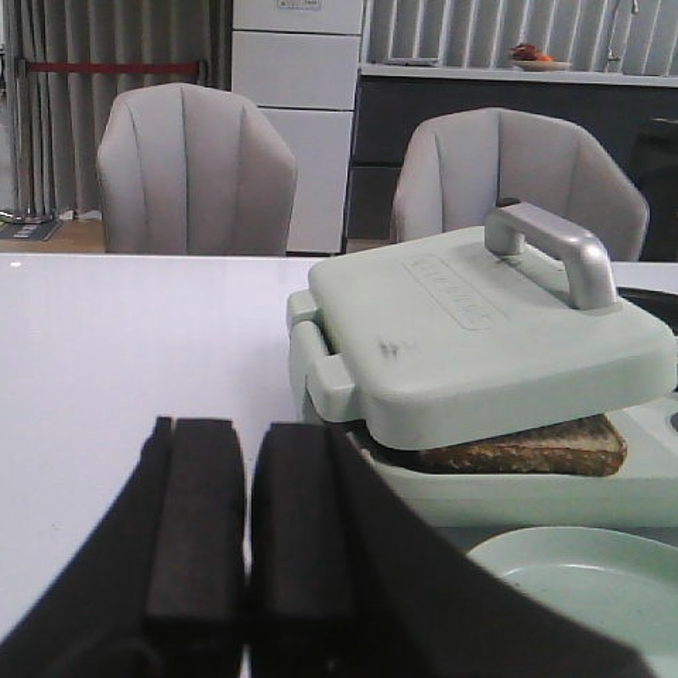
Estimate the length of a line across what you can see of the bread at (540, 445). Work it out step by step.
True span ≈ 9.1 cm
Edges: (452, 445), (626, 445)
Apparent span = 626 − 452 = 174 px
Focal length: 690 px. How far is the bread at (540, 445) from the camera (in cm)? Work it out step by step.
Depth = focal length × true span ÷ apparent span = 690 × 9.1 ÷ 174 = 36.1 cm
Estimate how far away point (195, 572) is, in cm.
7.7
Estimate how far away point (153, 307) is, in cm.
73.4
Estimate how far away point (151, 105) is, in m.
1.70
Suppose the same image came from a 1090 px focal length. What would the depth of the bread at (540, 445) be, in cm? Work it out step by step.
Depth = focal length × true span ÷ apparent span = 1090 × 9.1 ÷ 174 = 57.0 cm
